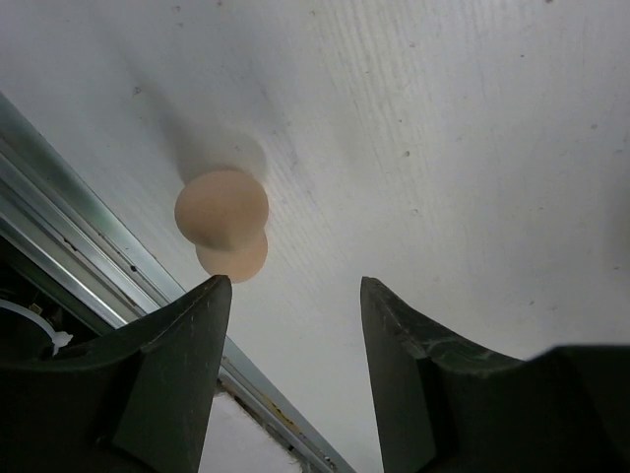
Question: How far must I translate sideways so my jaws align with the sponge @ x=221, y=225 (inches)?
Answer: Looks like 1.2 in to the left.

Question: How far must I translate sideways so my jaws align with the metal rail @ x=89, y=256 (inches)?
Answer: Looks like 4.4 in to the left.

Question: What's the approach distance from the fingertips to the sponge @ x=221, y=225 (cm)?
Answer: 2.2 cm ahead.

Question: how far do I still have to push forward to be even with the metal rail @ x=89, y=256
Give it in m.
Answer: Around 0.041 m to go.

